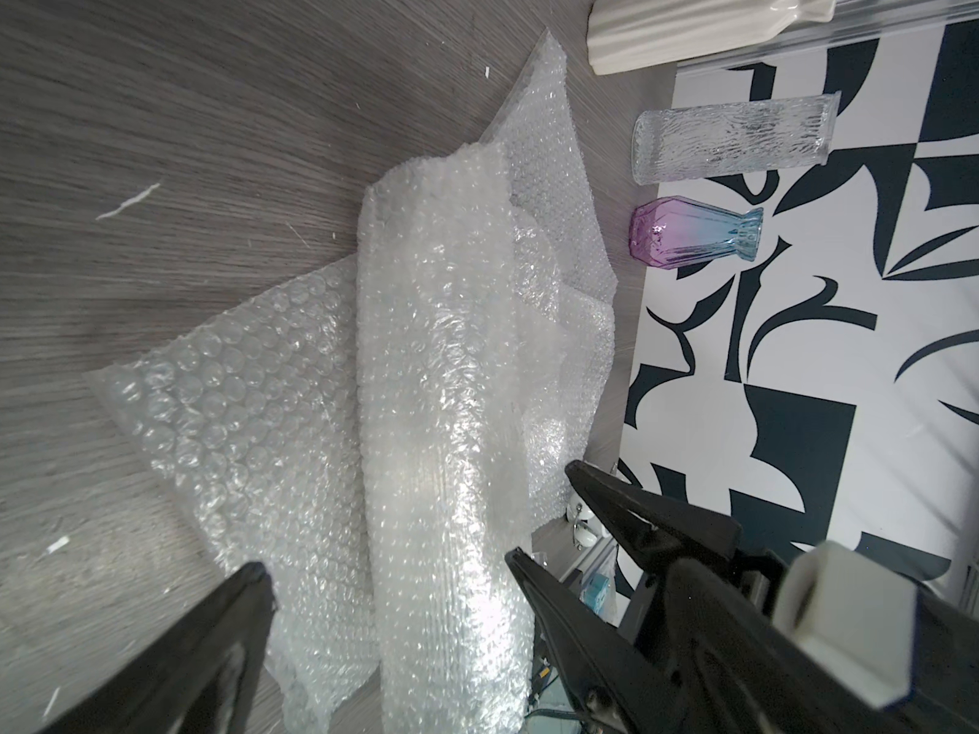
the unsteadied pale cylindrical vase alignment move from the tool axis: 156 mm to the right; 159 mm up
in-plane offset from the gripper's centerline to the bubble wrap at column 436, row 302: 11 mm to the left; 23 mm up
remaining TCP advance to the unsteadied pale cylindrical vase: 374 mm
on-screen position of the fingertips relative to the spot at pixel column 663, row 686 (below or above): above
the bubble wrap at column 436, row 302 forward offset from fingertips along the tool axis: 114 mm
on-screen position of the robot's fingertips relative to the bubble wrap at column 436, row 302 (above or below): below
